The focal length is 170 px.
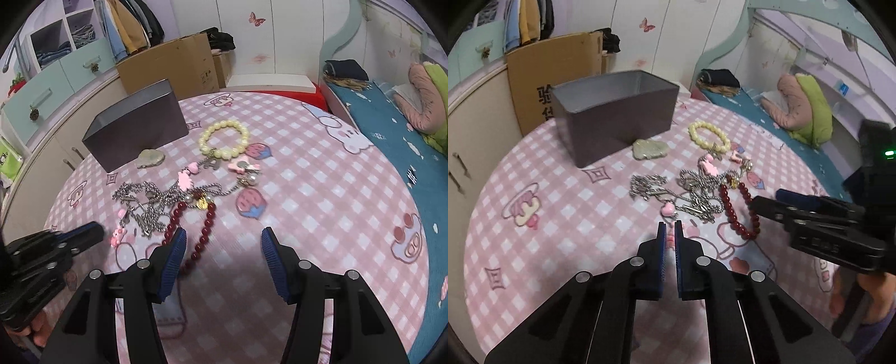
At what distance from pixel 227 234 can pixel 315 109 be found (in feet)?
0.76

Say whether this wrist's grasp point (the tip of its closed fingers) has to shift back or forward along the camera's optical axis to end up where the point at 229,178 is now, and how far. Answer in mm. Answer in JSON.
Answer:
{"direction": "forward", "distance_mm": 43}

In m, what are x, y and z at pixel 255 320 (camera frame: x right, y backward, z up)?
(0.021, -0.093, -0.092)

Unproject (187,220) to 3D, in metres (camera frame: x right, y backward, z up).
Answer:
(-0.034, -0.151, -0.029)

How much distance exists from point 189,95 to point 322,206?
831mm

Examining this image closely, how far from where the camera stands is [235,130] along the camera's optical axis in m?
0.22

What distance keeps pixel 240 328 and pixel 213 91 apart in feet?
3.44

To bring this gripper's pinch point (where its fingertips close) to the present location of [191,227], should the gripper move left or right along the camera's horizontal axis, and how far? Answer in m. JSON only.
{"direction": "left", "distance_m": 0.031}

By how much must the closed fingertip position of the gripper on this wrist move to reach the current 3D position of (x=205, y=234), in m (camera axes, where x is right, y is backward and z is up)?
(-0.017, -0.009, -0.002)

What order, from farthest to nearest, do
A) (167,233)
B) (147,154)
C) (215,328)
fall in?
(147,154)
(167,233)
(215,328)

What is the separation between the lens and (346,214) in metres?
0.12

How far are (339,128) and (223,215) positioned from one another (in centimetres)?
19.7

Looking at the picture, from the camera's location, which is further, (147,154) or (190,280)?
(147,154)

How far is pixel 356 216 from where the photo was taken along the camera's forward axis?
0.12 m

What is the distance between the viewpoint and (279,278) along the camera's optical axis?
7.6 cm

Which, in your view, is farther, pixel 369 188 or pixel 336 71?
pixel 336 71

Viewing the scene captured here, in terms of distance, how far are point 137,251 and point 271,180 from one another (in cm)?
14.5

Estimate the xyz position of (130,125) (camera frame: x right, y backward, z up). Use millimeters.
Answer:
(-119, -186, 79)

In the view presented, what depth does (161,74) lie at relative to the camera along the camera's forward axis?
0.66 metres

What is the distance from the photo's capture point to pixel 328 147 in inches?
6.87

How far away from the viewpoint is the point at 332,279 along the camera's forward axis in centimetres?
6.4

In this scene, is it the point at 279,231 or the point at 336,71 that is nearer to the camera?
the point at 279,231

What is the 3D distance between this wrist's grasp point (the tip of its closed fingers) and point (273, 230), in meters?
0.04

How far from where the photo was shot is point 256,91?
1.05 meters

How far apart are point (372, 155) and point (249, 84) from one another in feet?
3.69

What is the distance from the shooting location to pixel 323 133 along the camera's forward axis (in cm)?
18.9

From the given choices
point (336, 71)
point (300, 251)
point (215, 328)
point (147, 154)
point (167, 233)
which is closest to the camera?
point (215, 328)
